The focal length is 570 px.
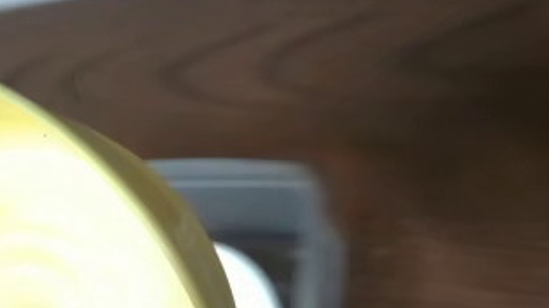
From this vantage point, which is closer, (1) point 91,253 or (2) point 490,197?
(1) point 91,253

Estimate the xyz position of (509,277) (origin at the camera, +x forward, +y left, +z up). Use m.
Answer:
(0.316, -0.129, -0.069)

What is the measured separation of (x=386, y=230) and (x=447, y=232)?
3.6 cm

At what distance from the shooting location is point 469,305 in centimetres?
31.7

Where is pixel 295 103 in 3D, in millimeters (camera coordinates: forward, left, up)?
(412, -14, 36)

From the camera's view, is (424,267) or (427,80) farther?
(427,80)

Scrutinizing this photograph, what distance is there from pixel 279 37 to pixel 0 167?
32.8 centimetres

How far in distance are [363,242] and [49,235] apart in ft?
0.823

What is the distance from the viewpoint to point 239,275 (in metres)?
0.313

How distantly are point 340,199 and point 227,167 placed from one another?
0.106 meters

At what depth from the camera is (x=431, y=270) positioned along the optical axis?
33.3 centimetres

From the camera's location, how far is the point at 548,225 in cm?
32.0

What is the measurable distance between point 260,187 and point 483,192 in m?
0.142

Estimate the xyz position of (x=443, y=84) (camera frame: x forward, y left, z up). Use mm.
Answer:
(376, -108, 44)

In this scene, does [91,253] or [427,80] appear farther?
[427,80]

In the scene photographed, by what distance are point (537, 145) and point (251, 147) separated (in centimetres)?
18.3

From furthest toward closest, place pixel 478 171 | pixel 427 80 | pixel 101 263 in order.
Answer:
pixel 427 80 > pixel 478 171 > pixel 101 263

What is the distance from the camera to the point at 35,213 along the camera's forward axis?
0.430ft

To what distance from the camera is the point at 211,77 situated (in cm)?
44.9

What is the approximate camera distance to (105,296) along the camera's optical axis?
5.09 inches

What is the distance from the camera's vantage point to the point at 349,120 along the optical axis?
0.391 metres

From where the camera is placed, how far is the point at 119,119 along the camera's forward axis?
18.58 inches

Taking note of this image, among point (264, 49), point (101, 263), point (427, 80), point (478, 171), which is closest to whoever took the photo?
point (101, 263)
